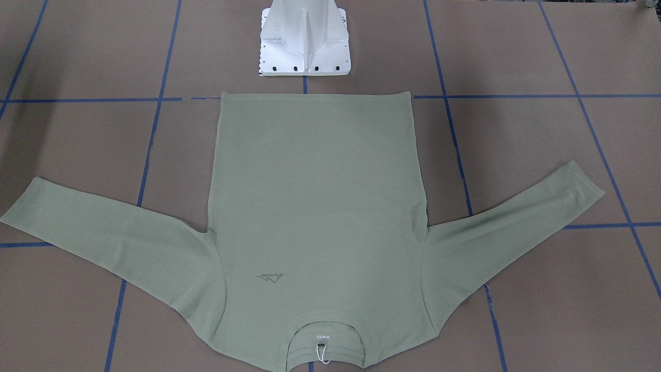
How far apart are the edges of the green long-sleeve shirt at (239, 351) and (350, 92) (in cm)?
70.8
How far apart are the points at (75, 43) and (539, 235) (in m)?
1.37
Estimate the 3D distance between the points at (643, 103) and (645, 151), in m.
0.18
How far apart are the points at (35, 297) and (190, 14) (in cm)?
87.6
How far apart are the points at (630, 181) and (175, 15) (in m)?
1.38
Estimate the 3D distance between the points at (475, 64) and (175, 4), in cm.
95.2
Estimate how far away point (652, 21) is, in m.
1.20
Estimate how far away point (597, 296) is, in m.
0.81
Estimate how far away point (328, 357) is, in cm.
72.4
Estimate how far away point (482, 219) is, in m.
0.87
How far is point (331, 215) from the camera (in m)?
0.85
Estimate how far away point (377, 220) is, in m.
0.85
